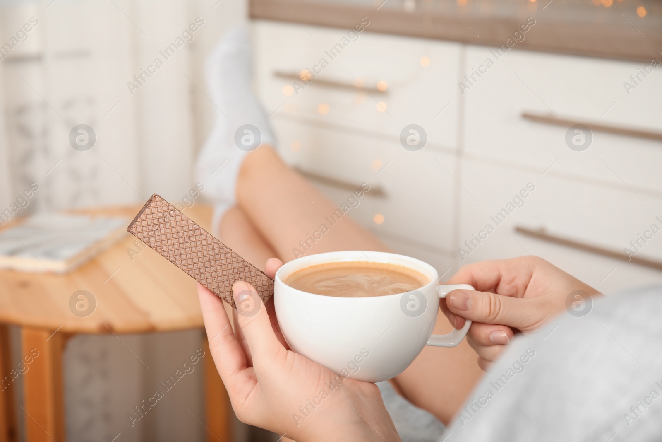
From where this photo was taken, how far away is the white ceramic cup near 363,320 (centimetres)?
roughly 67.7 cm
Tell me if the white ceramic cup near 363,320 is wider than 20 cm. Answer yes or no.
no
